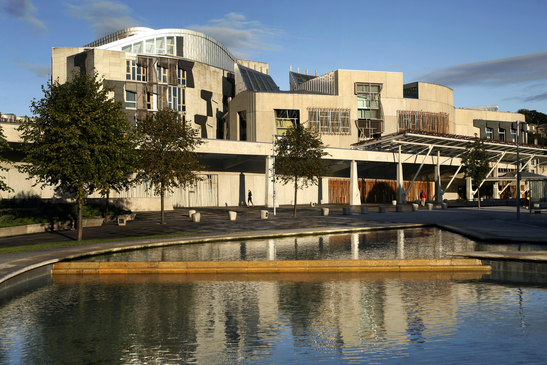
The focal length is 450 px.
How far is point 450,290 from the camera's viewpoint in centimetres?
939

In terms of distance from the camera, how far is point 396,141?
47531mm

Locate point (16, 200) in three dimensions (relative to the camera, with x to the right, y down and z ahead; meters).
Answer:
(-16.07, 1.12, 28.08)

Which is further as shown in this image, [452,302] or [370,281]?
[370,281]

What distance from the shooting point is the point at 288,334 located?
6.67 metres

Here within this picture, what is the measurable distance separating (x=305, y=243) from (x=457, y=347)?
11732 mm

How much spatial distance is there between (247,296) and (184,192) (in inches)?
1445

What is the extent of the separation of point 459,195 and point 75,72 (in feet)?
192

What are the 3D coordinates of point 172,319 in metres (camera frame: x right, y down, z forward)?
(-1.69, 2.30, 7.52)

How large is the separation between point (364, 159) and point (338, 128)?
24.6 feet

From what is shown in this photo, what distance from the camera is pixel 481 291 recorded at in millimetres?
9289

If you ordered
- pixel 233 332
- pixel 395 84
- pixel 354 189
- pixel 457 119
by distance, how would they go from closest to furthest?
pixel 233 332 < pixel 354 189 < pixel 395 84 < pixel 457 119

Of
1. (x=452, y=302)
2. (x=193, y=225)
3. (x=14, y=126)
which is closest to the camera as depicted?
(x=452, y=302)

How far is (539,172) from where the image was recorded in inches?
2950

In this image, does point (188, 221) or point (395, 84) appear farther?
point (395, 84)

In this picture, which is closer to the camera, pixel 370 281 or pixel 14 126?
pixel 370 281

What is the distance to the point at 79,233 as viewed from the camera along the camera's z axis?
61.1ft

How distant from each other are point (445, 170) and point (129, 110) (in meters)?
44.4

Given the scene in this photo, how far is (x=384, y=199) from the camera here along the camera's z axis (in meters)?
60.1

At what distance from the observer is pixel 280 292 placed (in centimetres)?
941

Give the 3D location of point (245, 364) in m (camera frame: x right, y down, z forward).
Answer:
(-0.34, 2.24, 5.52)

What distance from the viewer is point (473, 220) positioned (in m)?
27.3

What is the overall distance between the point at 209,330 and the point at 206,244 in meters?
10.8
